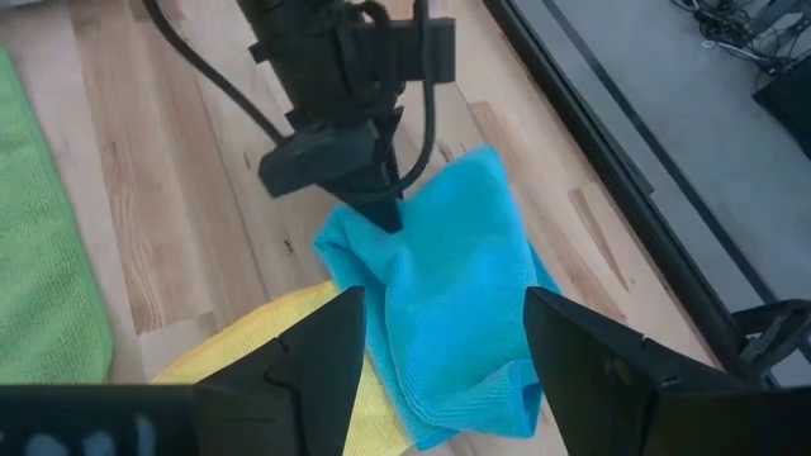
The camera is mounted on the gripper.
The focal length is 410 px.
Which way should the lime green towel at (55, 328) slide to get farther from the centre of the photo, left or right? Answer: left
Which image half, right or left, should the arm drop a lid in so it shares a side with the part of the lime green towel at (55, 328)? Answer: left
